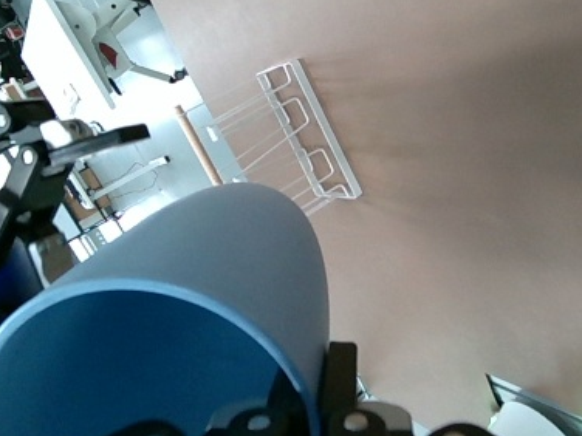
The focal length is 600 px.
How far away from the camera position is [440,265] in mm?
823

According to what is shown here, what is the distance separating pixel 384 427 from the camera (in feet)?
0.398

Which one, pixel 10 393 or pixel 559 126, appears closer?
pixel 10 393

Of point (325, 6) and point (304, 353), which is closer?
point (304, 353)

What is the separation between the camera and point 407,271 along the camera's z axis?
3.001ft

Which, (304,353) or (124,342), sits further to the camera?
(124,342)

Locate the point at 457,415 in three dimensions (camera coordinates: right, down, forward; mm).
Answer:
(300, 353, 1079)

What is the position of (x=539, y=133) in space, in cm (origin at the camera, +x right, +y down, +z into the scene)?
(23.1, -7.8, 53.1)

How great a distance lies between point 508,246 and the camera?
2.203 feet

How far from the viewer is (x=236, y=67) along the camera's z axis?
1.028 metres

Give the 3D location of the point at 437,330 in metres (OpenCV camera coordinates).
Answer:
(0.233, 0.177, 0.947)

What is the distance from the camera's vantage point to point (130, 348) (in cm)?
19.4

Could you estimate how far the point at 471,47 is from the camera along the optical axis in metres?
0.541

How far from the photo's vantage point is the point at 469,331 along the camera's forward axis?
2.827ft

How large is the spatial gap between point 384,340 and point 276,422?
1076 mm

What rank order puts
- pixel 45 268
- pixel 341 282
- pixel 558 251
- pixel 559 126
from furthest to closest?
pixel 341 282
pixel 558 251
pixel 559 126
pixel 45 268

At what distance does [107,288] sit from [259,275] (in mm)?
34

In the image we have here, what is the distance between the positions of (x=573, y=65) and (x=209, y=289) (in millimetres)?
434

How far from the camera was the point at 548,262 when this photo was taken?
62.5 cm

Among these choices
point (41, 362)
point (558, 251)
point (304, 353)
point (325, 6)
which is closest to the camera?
point (304, 353)

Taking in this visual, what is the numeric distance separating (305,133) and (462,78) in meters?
0.391

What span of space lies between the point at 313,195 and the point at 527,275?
453mm

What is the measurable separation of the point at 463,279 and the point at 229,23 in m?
0.539
